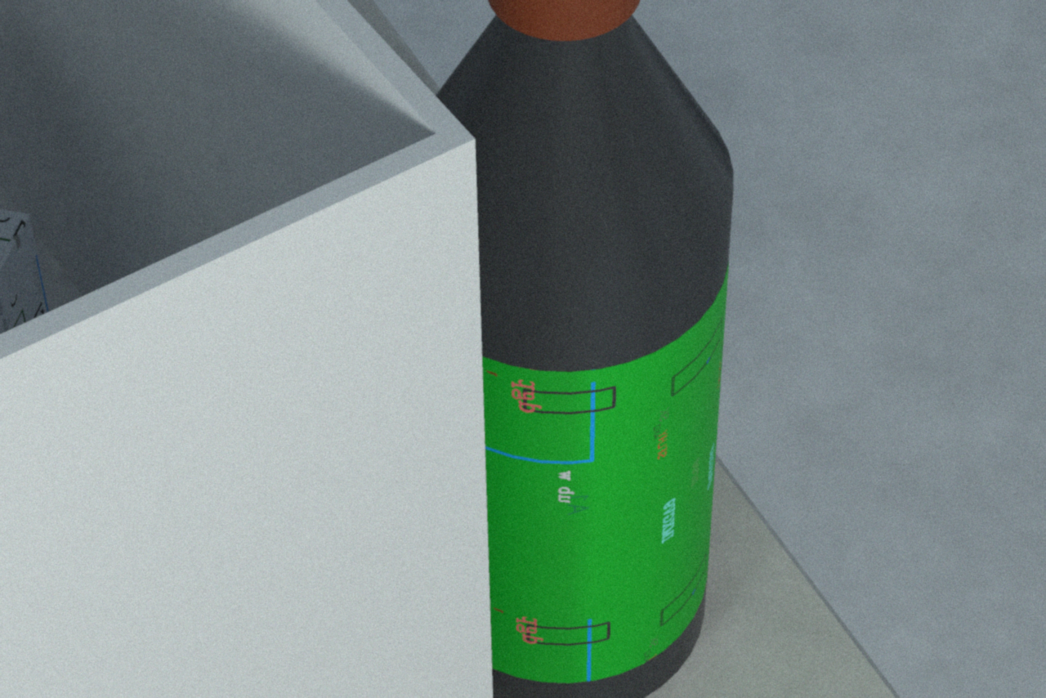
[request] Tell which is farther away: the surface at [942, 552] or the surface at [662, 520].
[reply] the surface at [942, 552]
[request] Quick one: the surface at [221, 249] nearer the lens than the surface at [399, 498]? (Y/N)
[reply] Y
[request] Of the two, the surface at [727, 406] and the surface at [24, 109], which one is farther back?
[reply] the surface at [727, 406]
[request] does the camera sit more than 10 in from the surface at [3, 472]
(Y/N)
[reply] Y
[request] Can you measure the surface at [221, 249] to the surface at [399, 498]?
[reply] approx. 3.5 in
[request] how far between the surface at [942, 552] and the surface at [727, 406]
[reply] approx. 6.7 in
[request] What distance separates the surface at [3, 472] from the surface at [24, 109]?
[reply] approx. 10.6 in
